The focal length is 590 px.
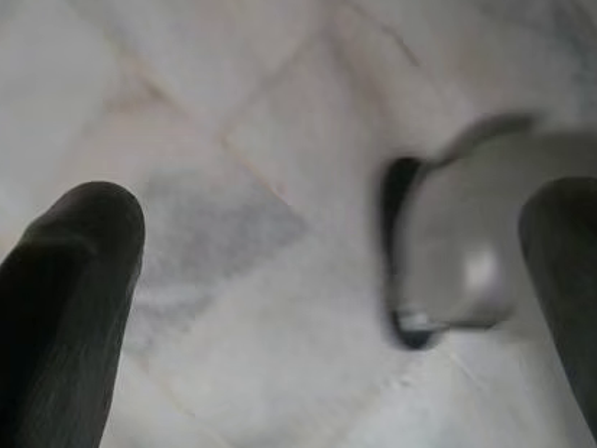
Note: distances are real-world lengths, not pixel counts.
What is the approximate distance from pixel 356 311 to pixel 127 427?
0.27 meters

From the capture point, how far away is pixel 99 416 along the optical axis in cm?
8.1

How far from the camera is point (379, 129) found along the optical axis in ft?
1.91

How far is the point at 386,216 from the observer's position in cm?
59.1

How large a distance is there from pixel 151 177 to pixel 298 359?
239mm

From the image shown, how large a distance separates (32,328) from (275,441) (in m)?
0.60

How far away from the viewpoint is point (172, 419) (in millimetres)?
631

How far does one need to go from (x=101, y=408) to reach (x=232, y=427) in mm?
578

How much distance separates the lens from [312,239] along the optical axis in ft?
1.96

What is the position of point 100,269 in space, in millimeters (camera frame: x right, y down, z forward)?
(-26, 6, 78)

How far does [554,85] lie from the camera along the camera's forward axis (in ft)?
1.87

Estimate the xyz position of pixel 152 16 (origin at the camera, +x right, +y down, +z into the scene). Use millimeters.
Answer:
(-146, -207, 575)

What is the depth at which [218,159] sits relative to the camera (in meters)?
0.59

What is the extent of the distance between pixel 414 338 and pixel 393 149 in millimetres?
192

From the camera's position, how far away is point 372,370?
61.3 cm

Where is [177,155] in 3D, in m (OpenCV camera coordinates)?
(-0.123, -0.070, 0.594)

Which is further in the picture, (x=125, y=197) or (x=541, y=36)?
(x=541, y=36)

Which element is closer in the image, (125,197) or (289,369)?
(125,197)

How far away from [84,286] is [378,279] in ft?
1.77

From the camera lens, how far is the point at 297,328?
61.1 cm
